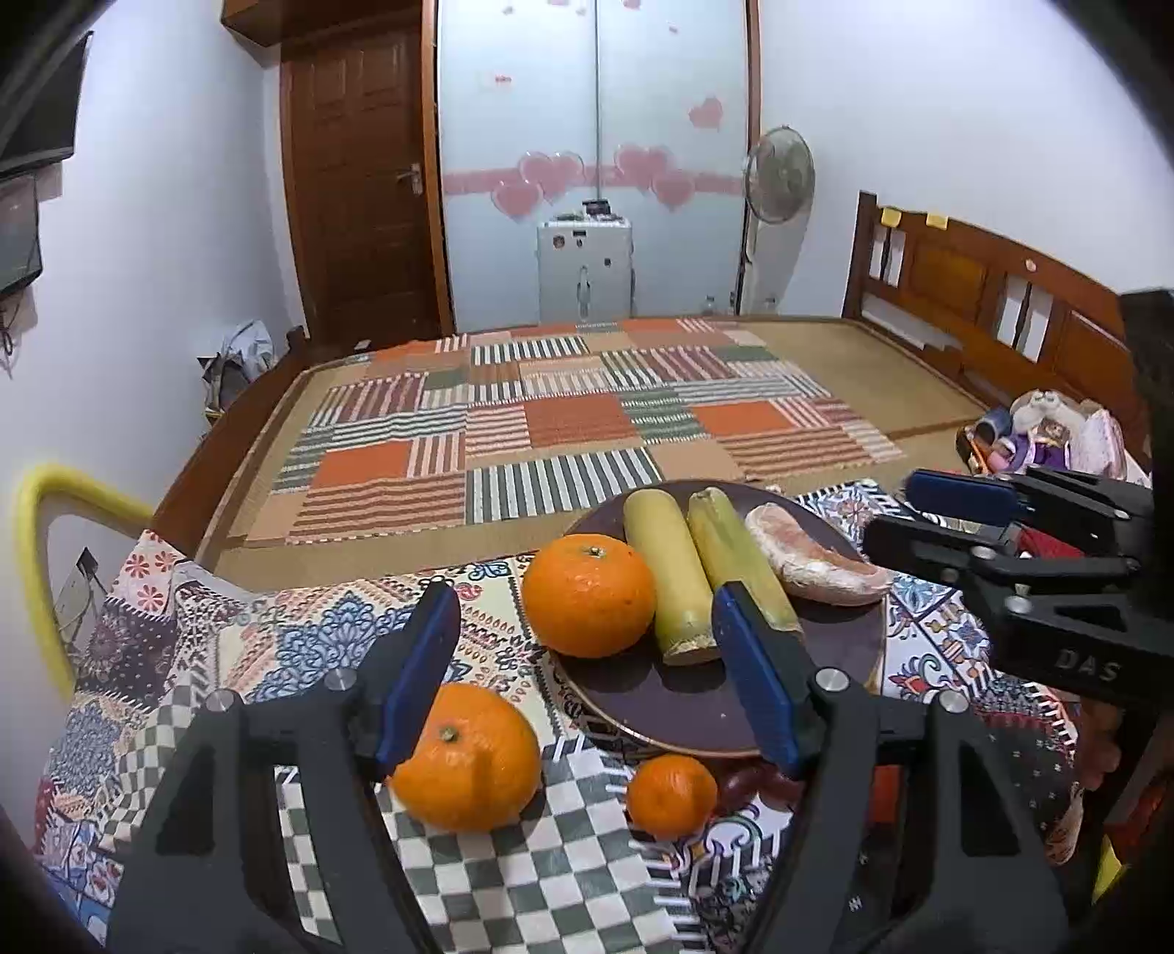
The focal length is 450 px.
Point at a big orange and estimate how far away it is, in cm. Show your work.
Location: (588, 591)
Endpoints: (522, 596), (654, 596)
Apparent span = 654 − 522 = 132 px
Real span ≈ 6.0 cm
Depth = focal length × real span ÷ apparent span = 450 × 6.0 ÷ 132 = 20.5 cm
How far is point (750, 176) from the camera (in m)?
1.32
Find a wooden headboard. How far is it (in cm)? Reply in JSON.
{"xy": [955, 286], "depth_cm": 95.0}
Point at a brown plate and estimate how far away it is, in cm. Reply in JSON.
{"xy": [674, 707], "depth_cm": 19.1}
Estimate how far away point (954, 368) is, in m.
1.04
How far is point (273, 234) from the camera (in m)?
1.83
